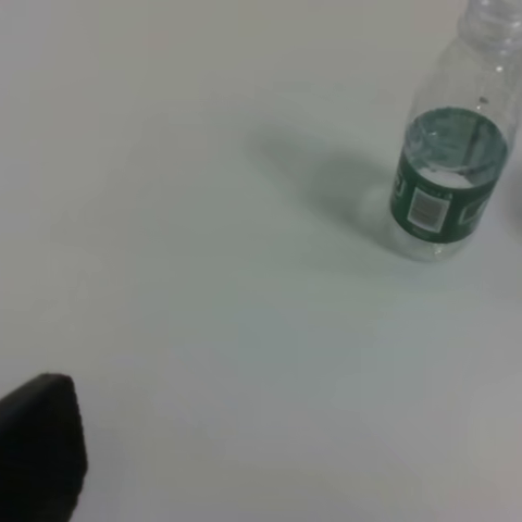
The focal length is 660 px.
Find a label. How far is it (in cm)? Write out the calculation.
Pixel: (458, 146)
Opposite edges: (401, 155), (491, 194)
Apparent span = sqrt((491 - 401)**2 + (194 - 155)**2) = 98 px
Real span ~ 5.5 cm
Depth = focal length * real span / apparent span = 660 * 5.5 / 98 = 37.0 cm
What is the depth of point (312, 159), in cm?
46.7
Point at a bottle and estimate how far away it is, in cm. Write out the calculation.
Pixel: (468, 109)
Opposite edges: (411, 109), (514, 141)
Apparent span = sqrt((514 - 411)**2 + (141 - 109)**2) = 108 px
Real span ~ 5.6 cm
Depth = focal length * real span / apparent span = 660 * 5.6 / 108 = 34.2 cm
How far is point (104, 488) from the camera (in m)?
0.316
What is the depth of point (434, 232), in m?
0.386
